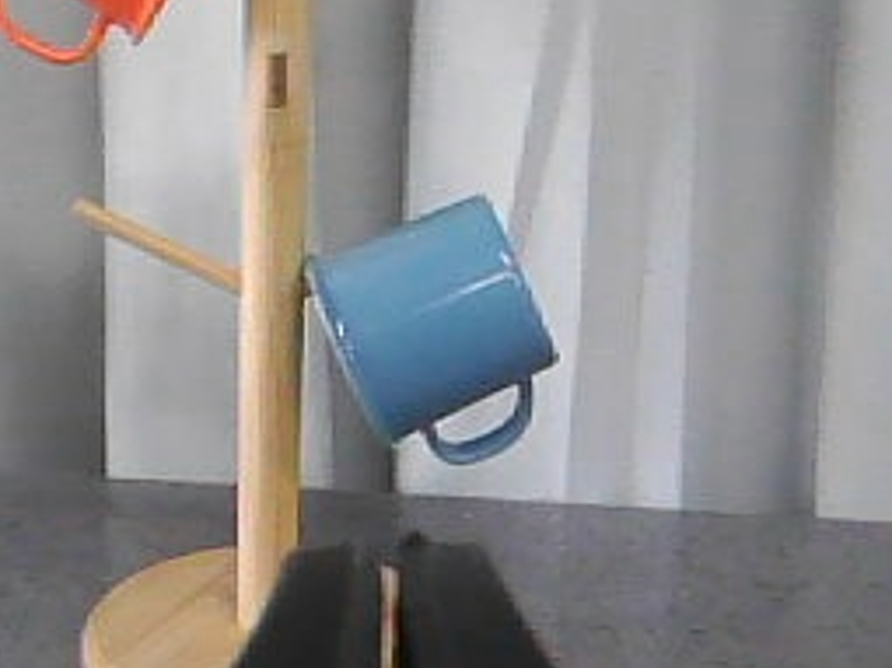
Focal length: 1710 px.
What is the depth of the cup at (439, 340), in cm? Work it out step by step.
True size ≈ 6.8 cm
Opposite edges: (346, 380), (533, 300)
Size in the image = √((533 - 346)² + (380 - 300)²) = 203 px
Distance = focal length × true size / size in the image = 1710 × 6.8 / 203 = 57.3 cm
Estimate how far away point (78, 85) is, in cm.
76.6
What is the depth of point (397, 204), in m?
0.755
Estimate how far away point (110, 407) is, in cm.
77.7
